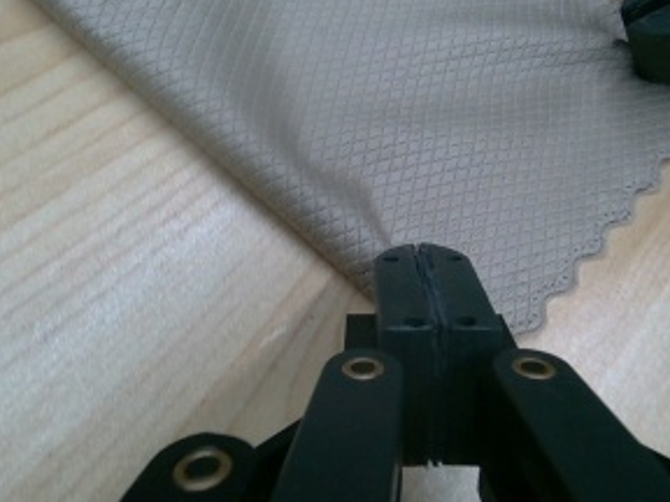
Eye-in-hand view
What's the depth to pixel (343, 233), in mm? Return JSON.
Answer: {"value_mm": 114}
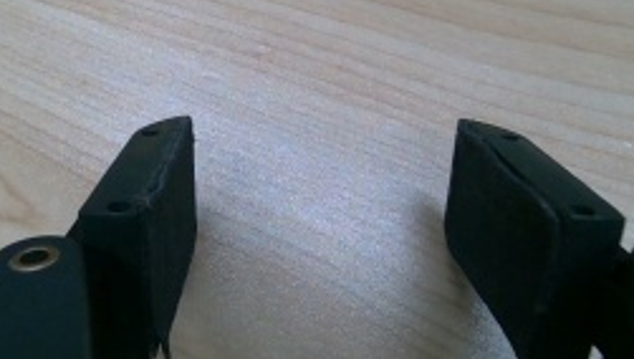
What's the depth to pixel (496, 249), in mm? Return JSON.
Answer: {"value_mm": 81}
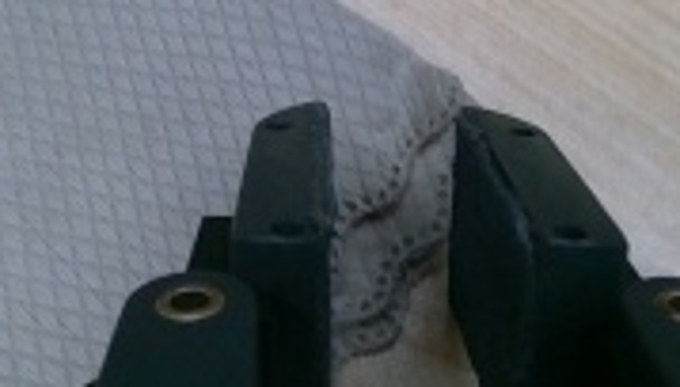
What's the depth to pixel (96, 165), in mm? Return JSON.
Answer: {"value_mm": 118}
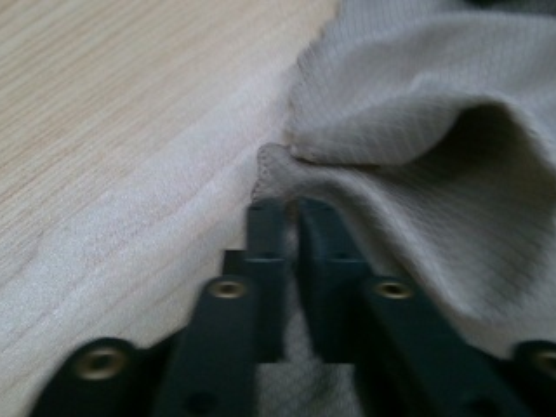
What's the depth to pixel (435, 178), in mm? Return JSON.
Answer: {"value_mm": 112}
